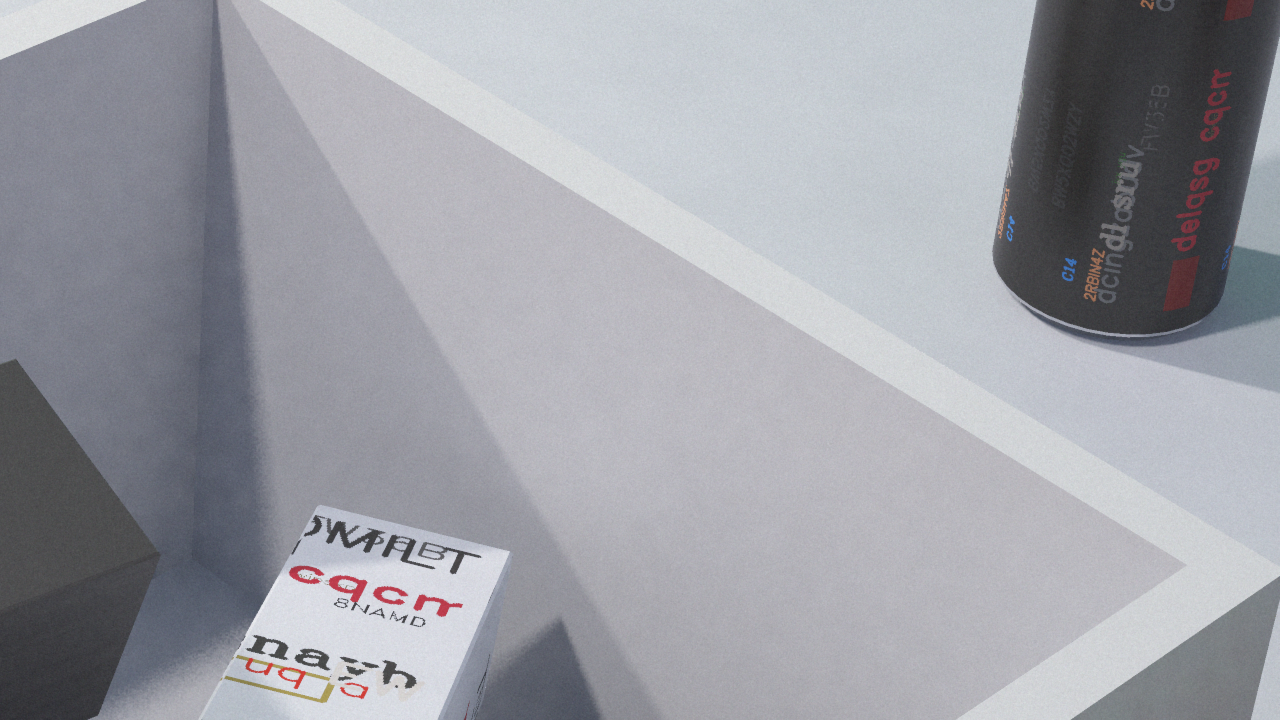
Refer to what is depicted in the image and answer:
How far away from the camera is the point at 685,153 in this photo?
45.77 inches

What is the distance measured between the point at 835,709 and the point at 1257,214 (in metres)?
0.379

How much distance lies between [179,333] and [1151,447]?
27.8cm

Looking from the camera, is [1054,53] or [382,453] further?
[1054,53]

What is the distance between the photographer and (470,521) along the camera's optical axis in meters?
0.897

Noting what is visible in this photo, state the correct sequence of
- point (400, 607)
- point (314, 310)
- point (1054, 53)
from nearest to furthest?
1. point (400, 607)
2. point (314, 310)
3. point (1054, 53)

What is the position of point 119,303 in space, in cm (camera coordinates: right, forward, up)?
(-12.0, 91.7, 1.3)

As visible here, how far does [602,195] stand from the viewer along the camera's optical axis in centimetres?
82.9

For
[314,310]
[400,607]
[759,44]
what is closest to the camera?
[400,607]

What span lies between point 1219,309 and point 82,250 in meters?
0.366

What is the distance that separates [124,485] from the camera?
3.117ft

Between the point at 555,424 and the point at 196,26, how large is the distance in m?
0.123

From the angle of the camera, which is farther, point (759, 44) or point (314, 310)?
point (759, 44)

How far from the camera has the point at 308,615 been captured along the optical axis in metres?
0.822

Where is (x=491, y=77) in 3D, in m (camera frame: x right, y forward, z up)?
(-0.044, 1.186, 0.084)

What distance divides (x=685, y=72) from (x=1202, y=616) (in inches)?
19.43

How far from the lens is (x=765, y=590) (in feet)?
2.736

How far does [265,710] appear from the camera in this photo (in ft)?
2.564

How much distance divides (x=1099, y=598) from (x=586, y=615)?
153 millimetres

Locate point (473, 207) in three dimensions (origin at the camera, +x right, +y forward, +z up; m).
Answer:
(-0.036, 0.854, 0.033)

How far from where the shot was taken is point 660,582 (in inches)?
33.76

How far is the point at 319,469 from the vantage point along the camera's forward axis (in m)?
0.931

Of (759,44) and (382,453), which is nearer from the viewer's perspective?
(382,453)
